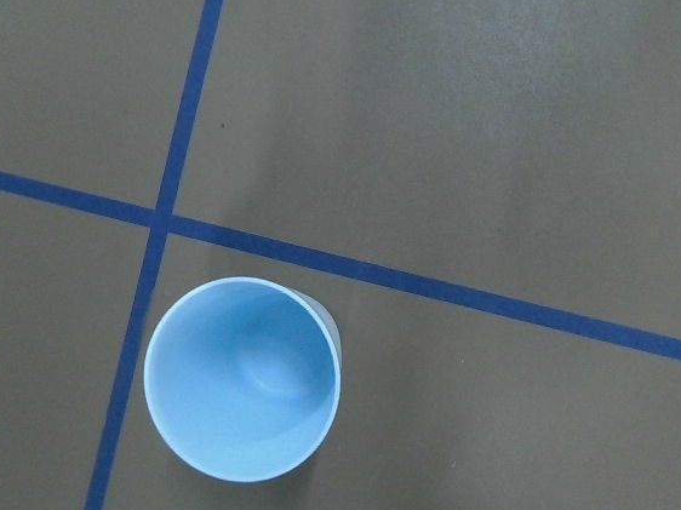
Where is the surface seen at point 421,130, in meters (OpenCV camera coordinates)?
(0.041, -0.064, 0.286)

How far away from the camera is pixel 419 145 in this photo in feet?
0.939

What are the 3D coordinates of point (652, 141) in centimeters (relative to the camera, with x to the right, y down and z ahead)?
(15.5, -5.7, 27.3)

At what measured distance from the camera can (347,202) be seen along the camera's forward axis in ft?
0.954

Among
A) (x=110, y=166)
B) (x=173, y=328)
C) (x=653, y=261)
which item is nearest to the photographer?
(x=173, y=328)

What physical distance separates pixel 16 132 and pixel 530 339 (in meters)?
0.297

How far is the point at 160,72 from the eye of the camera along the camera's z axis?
30.2cm

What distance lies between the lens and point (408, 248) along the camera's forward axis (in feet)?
0.942

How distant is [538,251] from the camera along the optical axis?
11.00 inches

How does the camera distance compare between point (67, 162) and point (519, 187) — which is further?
point (67, 162)

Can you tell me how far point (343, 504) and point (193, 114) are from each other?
221 millimetres

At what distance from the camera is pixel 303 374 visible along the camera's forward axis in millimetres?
290

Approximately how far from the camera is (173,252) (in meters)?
0.302

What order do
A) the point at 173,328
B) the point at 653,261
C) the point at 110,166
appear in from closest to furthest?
the point at 173,328 < the point at 653,261 < the point at 110,166

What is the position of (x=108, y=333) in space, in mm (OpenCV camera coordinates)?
(-125, 43, 306)

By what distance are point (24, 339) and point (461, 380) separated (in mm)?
237

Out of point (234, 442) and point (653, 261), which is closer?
point (234, 442)

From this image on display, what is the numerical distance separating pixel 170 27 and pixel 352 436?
0.777ft

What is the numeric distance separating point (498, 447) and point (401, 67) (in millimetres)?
201

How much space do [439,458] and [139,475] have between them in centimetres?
16.1

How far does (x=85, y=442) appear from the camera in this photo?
0.307 meters

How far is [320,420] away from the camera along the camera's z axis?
22.6 centimetres

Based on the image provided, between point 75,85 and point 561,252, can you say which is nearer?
point 561,252
